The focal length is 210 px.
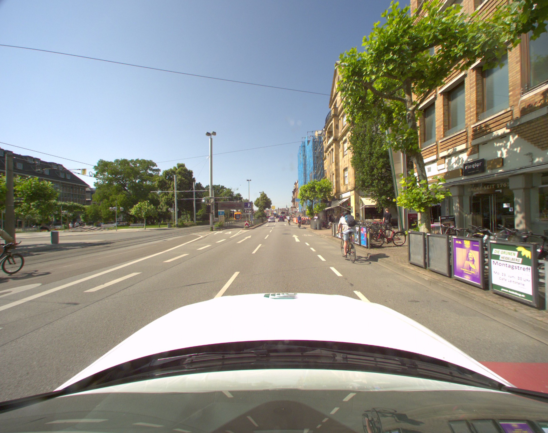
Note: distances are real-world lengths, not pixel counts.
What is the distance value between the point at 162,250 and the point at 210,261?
560cm

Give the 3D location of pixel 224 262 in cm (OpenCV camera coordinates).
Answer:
(-188, 166, 723)

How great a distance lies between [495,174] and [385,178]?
10.7m

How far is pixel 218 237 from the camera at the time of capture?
17481 mm

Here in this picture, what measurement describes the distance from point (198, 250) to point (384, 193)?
1662cm

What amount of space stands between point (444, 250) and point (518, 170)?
523cm

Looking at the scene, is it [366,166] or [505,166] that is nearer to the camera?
[505,166]

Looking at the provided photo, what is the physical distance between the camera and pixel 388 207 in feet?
43.7

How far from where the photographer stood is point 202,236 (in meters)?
18.8

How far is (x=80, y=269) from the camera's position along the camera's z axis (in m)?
7.25

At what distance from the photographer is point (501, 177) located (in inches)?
310

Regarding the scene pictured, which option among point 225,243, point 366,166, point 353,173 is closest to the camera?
point 225,243

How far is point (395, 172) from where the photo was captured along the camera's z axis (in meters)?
13.4

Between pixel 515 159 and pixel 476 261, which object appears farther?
pixel 515 159

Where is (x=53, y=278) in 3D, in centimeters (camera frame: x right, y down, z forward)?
(-678, 188, 620)

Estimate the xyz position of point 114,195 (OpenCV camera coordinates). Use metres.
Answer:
(-43.92, -5.33, 55.09)

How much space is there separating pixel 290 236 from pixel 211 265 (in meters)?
9.66

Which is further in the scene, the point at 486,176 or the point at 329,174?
the point at 329,174

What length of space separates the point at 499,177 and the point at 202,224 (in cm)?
5182

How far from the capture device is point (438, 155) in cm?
1069

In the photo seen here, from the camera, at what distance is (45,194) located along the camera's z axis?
15.0m

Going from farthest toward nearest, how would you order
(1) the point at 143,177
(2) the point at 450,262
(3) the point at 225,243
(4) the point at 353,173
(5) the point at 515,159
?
(1) the point at 143,177
(4) the point at 353,173
(3) the point at 225,243
(5) the point at 515,159
(2) the point at 450,262

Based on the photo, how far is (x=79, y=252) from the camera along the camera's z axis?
12244 millimetres
